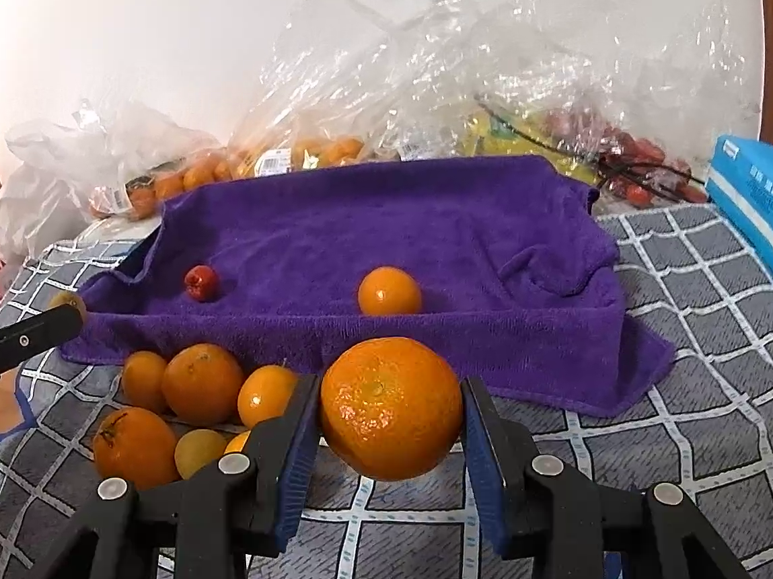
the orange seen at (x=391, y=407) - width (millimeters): 38
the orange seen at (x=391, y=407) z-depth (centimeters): 10.0
